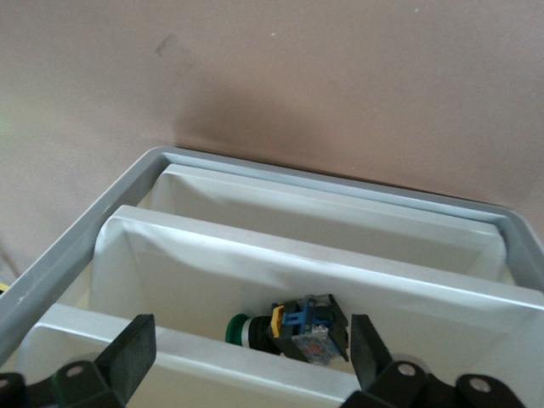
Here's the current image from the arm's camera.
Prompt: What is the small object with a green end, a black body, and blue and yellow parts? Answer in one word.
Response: switch

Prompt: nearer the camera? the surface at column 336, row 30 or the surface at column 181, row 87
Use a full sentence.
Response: Between the surface at column 336, row 30 and the surface at column 181, row 87, the one closer to the camera is the surface at column 336, row 30.

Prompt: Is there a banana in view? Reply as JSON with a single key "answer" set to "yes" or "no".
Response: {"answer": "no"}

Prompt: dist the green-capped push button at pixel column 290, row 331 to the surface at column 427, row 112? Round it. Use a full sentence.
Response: The distance of the green-capped push button at pixel column 290, row 331 from the surface at column 427, row 112 is about 0.16m.

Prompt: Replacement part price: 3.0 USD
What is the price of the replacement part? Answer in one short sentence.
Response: The replacement part costs 3.0 USD.

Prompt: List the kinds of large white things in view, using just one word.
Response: bins

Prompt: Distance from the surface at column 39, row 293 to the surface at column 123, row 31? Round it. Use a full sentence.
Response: distance from the surface at column 123, row 31 to the surface at column 39, row 293 is roughly 0.17m

